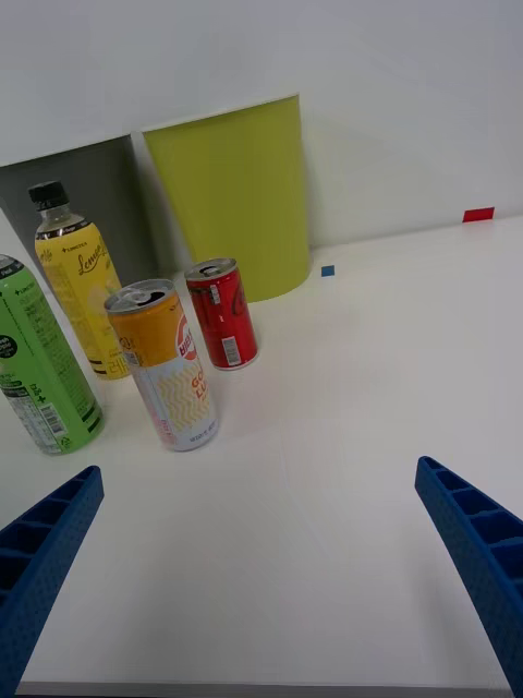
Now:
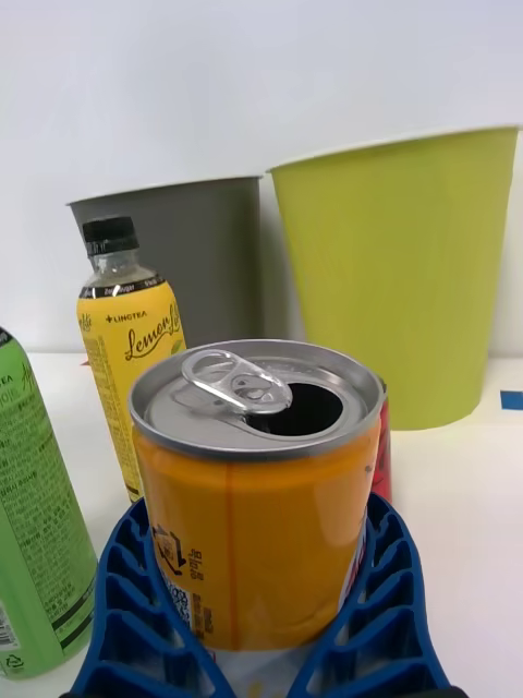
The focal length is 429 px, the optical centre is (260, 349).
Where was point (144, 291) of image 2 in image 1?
[82, 230]
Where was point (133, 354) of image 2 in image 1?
[83, 271]
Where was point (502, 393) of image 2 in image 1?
[322, 267]
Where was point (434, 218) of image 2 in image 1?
[253, 159]
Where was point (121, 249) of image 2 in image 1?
[59, 204]
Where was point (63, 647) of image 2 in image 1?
[89, 431]
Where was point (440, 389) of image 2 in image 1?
[279, 269]
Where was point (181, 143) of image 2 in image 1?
[53, 105]
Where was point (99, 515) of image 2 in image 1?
hidden
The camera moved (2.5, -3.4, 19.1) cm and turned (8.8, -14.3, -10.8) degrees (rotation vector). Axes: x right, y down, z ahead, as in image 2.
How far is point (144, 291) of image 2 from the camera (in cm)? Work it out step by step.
Same point in image 1: (82, 230)
Lens distortion: small
Corrected for the turn = (82, 230) rotated by (-8.8, 14.3, 10.8) degrees = (218, 285)
Parallax in x = 218 − 144 = 74 px
Pixels from centre = 218 − 260 = -42 px
Depth = (focal length × move right − pixels from centre × move ahead) / parallax = (429 × 2.5 − (-42) × 19.1) / 74 = (1072.5 − (-802.2)) / 74 = 1874.7 / 74 = 25.3 cm
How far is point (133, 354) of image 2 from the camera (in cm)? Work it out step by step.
Same point in image 1: (83, 271)
Lens distortion: small
Corrected for the turn = (83, 271) rotated by (-8.8, 14.3, 10.8) degrees = (211, 321)
Parallax in x = 211 − 133 = 78 px
Pixels from centre = 211 − 260 = -49 px
Depth = (focal length × move right − pixels from centre × move ahead) / parallax = (429 × 2.5 − (-49) × 19.1) / 78 = (1072.5 − (-935.9)) / 78 = 2008.4 / 78 = 25.7 cm
